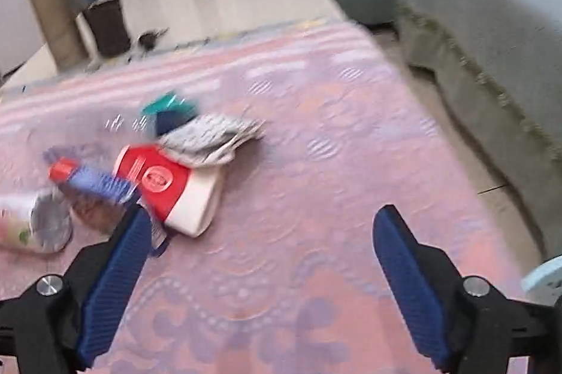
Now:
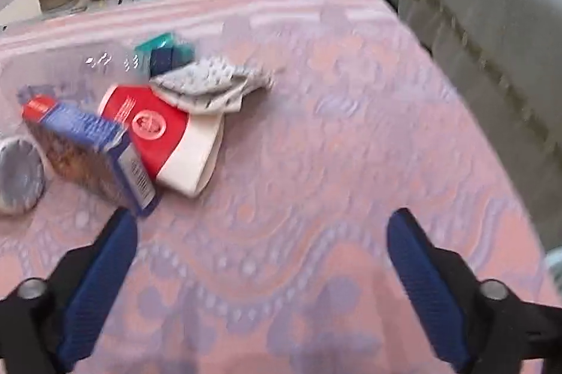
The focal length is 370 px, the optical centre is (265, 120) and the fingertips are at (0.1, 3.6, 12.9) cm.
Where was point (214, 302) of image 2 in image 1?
[215, 321]
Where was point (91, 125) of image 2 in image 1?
[108, 183]
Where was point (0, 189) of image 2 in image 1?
[34, 231]
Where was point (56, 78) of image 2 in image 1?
[76, 139]
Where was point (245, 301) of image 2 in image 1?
[240, 320]
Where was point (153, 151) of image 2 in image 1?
[161, 202]
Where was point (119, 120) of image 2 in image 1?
[131, 177]
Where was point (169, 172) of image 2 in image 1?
[175, 218]
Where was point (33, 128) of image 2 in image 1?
[60, 186]
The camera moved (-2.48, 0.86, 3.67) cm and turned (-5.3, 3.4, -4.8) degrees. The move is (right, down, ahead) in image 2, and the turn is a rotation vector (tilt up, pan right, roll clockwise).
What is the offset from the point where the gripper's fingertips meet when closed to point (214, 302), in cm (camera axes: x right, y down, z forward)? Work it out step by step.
Match in image 1: (215, 321)
Lens distortion: too large to triangulate
Depth ≈ 15.8 cm
Right of the camera ≈ -2.4 cm
Down from the camera ≈ 8.6 cm
Offset = (right, down, depth) - fingertips = (-2.4, 8.6, 15.8) - (0.1, 3.6, 12.9) = (-2.5, 5.0, 2.9) cm
Would the fingertips close on that exact spot? no
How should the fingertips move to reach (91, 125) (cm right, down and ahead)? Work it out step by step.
Match in image 1: (108, 183)
Lens distortion: too large to triangulate
Depth ≈ 17.6 cm
Right of the camera ≈ -9.0 cm
Down from the camera ≈ 0.2 cm
Offset = (right, down, depth) - fingertips = (-9.0, 0.2, 17.6) - (0.1, 3.6, 12.9) = (-9.1, -3.4, 4.7) cm
Would the fingertips close on that exact spot? no
